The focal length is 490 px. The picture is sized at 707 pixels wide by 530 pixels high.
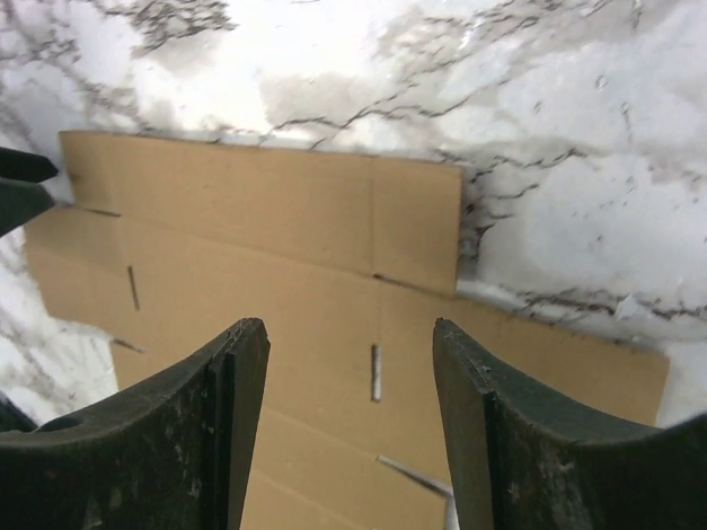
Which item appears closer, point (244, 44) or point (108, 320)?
point (244, 44)

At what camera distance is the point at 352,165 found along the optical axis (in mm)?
193

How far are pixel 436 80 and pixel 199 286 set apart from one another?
17.1 centimetres

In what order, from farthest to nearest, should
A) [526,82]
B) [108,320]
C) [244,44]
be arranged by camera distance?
[108,320]
[244,44]
[526,82]

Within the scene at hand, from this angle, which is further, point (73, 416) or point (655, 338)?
point (655, 338)

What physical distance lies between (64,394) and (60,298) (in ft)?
0.354

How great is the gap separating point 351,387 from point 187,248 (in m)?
0.117

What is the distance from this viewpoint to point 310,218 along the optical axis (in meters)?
0.213

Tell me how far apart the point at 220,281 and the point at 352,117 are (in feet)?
0.390

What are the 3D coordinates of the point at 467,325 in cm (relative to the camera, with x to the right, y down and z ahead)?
(4.3, 2.3, 18.4)

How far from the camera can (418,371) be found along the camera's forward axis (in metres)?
0.204

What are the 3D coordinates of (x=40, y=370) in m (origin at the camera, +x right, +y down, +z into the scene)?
(-0.278, 0.093, 0.437)

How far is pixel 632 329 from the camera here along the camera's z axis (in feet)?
0.501

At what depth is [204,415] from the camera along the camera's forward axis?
9.2 cm

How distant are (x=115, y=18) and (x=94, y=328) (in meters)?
0.211

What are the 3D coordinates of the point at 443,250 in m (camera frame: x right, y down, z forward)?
(0.033, -0.005, 0.180)

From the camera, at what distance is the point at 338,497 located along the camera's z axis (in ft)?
0.839

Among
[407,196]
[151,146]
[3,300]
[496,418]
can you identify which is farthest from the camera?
[3,300]

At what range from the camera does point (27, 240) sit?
0.362 metres

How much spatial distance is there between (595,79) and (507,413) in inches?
4.35

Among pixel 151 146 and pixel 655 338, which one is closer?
pixel 655 338

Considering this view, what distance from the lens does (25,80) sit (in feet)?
1.025

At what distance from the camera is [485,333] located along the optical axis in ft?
0.593
